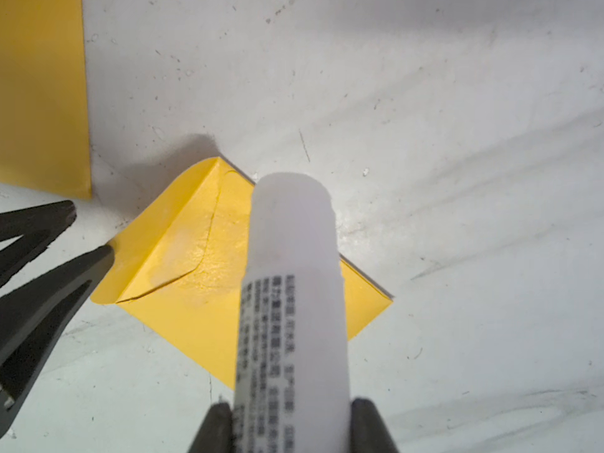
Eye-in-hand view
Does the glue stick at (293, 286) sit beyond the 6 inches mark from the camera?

No.

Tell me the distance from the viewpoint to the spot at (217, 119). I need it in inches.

7.5 inches.

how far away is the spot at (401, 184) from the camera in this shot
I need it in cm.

19.4 centimetres.

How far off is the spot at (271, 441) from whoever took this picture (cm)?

7.9 centimetres.

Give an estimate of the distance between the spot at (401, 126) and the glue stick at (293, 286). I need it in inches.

4.5 inches.

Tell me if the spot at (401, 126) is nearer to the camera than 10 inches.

Yes.

